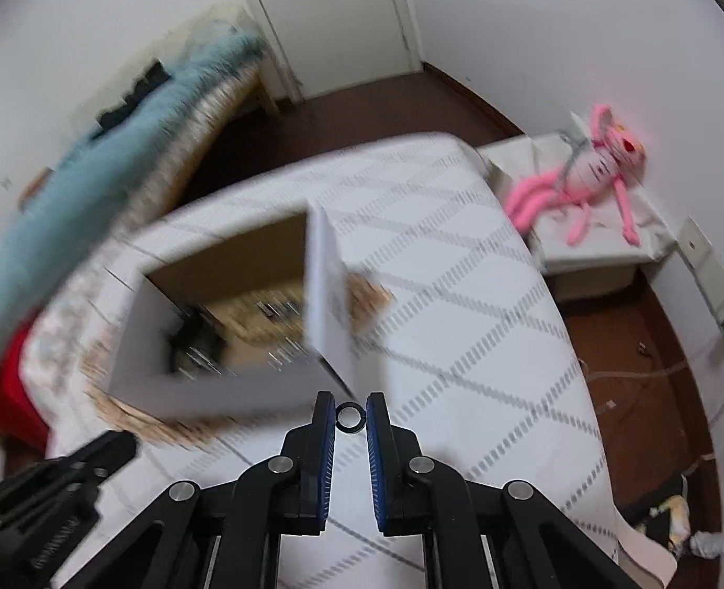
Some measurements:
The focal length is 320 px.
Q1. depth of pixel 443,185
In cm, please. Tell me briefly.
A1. Along the camera's viewing axis, pixel 443,185 is 30.4 cm out.

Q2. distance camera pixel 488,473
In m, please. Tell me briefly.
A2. The camera is separated from pixel 488,473 by 0.152 m.

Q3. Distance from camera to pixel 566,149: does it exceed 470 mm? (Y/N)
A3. Y

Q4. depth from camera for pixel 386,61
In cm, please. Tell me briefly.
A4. Pixel 386,61 is at a depth of 175.3 cm.

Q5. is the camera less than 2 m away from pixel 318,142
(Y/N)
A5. Y

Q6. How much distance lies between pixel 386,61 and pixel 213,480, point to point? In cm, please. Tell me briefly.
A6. The vector from pixel 386,61 to pixel 213,480 has a length of 233.2 cm.

